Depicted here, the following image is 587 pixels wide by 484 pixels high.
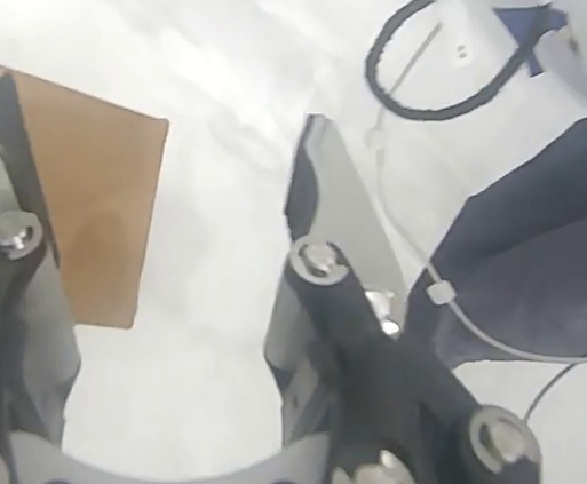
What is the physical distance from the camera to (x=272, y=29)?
0.38m

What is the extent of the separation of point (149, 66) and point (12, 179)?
24.0 centimetres

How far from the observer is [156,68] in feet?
1.03

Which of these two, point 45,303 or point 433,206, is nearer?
point 45,303

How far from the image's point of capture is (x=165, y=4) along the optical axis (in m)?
0.33

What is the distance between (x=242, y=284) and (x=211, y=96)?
0.12 m

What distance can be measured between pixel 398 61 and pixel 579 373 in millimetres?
1523

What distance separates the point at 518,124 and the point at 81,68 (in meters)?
0.43

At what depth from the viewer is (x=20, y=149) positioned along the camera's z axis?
3.88 inches

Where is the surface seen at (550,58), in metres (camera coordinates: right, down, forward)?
(0.121, -0.086, 0.272)

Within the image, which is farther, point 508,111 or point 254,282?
point 508,111

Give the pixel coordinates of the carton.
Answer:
[94, 203]

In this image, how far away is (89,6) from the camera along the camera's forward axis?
0.957 feet

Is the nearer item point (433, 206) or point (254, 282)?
point (254, 282)

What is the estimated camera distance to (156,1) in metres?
0.32

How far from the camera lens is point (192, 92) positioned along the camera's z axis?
327mm

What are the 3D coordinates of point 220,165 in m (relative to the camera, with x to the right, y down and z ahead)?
(-0.043, -0.046, 0.331)

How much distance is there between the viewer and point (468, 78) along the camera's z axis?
522 millimetres
